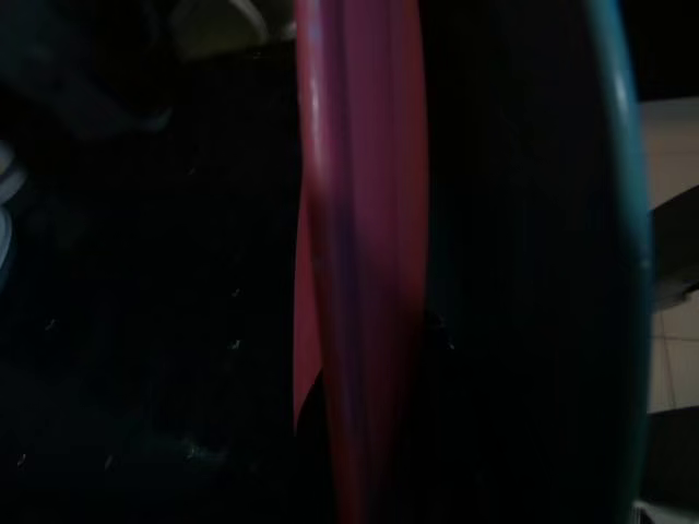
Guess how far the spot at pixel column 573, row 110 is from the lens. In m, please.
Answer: ~0.060 m
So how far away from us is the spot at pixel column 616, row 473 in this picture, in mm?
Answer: ~60 mm
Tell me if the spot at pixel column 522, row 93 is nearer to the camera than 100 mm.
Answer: yes
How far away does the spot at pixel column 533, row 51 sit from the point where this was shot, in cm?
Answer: ~6.8 cm
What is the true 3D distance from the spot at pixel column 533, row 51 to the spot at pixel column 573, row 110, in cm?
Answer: ~1.4 cm
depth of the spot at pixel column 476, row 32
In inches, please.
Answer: ~3.4 in
